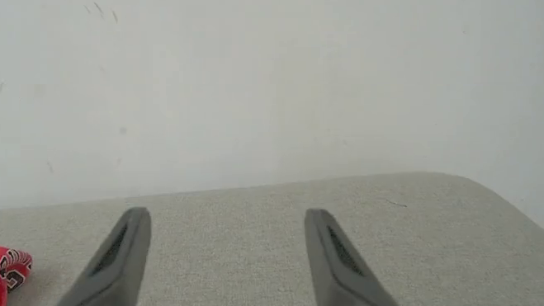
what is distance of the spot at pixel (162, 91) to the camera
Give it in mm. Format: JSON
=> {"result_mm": 549}
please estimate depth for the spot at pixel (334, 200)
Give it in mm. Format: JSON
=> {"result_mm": 440}
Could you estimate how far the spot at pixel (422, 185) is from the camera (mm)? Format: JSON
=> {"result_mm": 483}
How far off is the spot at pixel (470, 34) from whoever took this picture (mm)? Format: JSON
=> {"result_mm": 558}
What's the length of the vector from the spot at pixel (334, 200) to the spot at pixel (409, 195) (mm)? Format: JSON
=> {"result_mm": 83}
